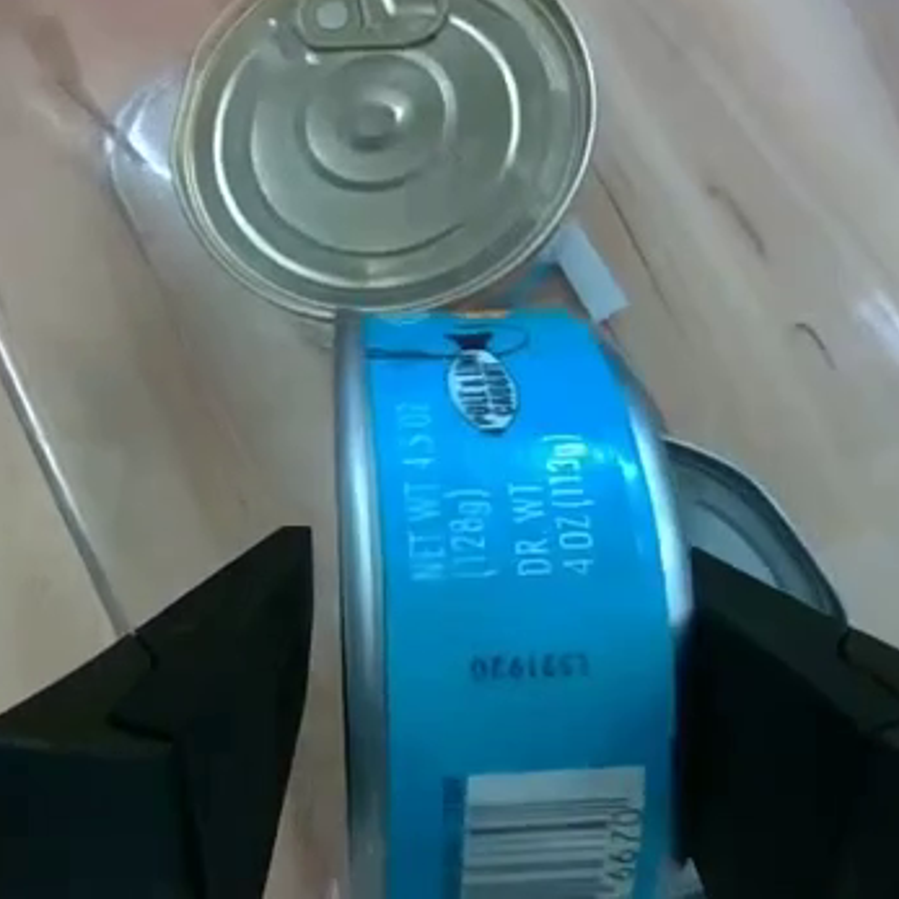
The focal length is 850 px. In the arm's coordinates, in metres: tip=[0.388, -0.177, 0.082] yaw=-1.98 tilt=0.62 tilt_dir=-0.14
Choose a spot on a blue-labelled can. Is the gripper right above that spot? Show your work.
Blue-labelled can: pixel (514, 573)
Where the gripper would land: (477, 569)
Gap right in the picture ≈ 0.006 m
Gap up in the picture ≈ -0.003 m
Picture right, in the arm's axes = (cos(yaw), sin(yaw)) = (cos(-1.98), sin(-1.98)) = (-0.398, -0.917)
Picture up, in the arm's axes = (-sin(yaw), cos(yaw)) = (0.917, -0.398)
Move = gap right × picture right + gap up × picture up = 0.006 × (-0.398, -0.917) + (-0.003) × (0.917, -0.398) = (-0.005, -0.004) m
New position = tip + move = (0.388, -0.177) + (-0.005, -0.004) = (0.383, -0.181) m
Length of the move = √((-0.005)² + (-0.004)²) = 0.006 m
Lined up (within 0.02 m)? 0.006 < 0.02, so yes
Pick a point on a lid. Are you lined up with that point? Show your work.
Lid: pixel (382, 161)
Where the gripper would land: (477, 569)
Gap right in the picture ≈ -0.022 m
Gap up in the picture ≈ 0.083 m
Picture right, in the arm's axes = (cos(yaw), sin(yaw)) = (cos(-1.98), sin(-1.98)) = (-0.398, -0.917)
Picture up, in the arm's axes = (-sin(yaw), cos(yaw)) = (0.917, -0.398)
Move = gap right × picture right + gap up × picture up = -0.022 × (-0.398, -0.917) + 0.083 × (0.917, -0.398) = (0.085, -0.013) m
New position = tip + move = (0.388, -0.177) + (0.085, -0.013) = (0.473, -0.190) m
Length of the move = √(0.085² + (-0.013)²) = 0.086 m
Lined up (within 0.02 m)? 0.086 ≥ 0.02, so no
